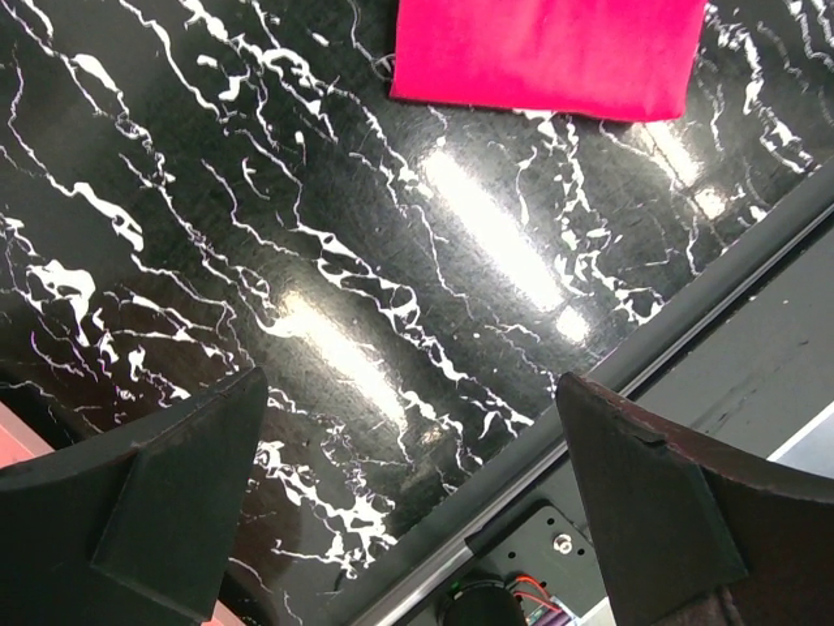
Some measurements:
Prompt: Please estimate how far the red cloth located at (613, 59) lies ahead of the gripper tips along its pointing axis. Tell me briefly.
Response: Approx. 226 millimeters.

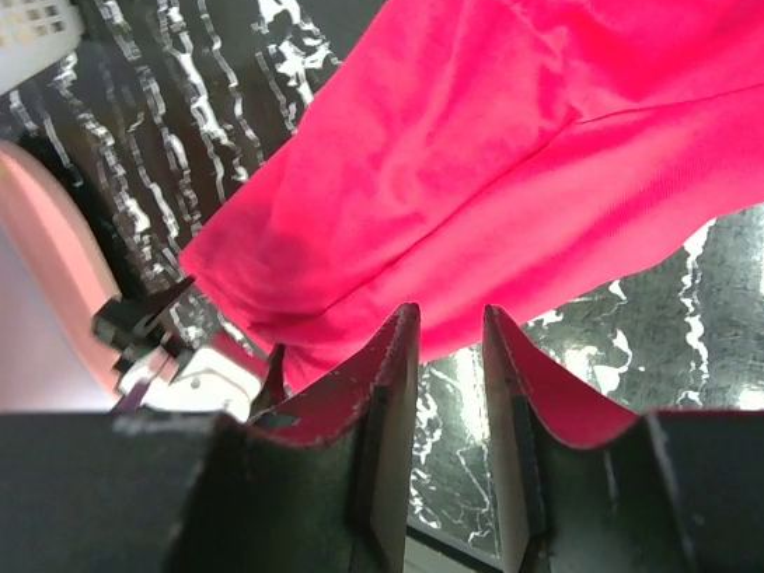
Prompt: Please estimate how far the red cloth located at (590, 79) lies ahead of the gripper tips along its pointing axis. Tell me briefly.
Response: Approx. 103 millimeters.

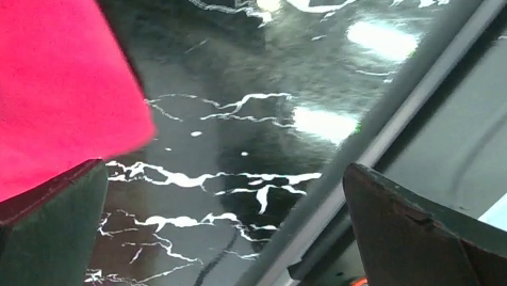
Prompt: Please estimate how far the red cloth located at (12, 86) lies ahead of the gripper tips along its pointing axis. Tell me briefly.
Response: Approx. 26 millimeters.

